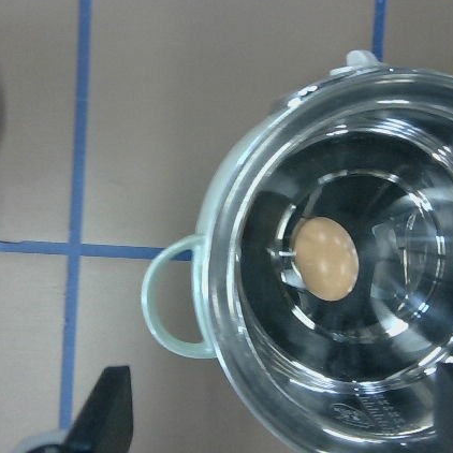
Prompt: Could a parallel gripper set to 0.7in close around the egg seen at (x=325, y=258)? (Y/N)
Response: N

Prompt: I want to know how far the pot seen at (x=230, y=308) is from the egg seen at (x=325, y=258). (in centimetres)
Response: Approximately 8.8cm.

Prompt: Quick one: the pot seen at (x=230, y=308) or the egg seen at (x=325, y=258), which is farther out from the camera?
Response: The egg is the more distant one.

